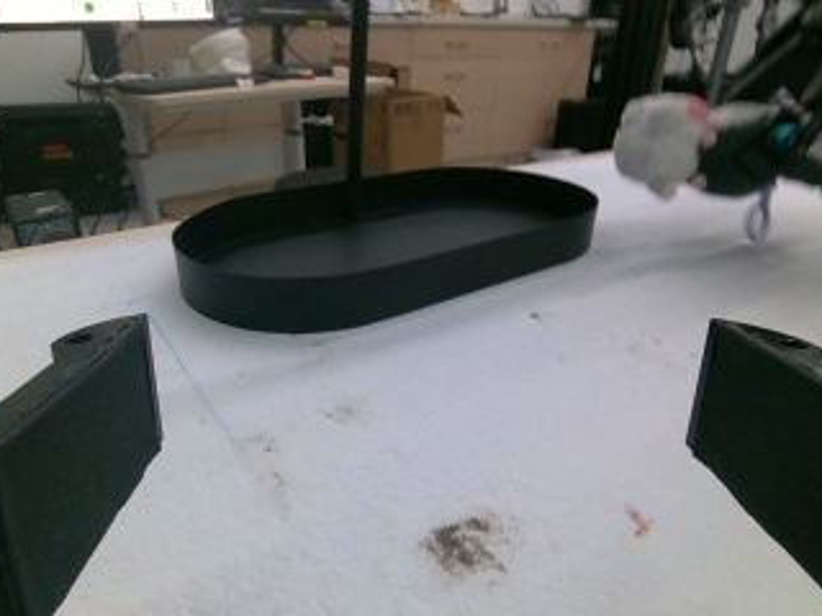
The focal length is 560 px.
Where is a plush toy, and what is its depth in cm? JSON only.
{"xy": [725, 147], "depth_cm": 33.6}
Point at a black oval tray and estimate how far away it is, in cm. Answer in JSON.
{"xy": [324, 257], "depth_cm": 36.3}
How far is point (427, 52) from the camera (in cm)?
264.0
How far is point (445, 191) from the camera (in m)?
0.472
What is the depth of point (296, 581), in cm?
15.2
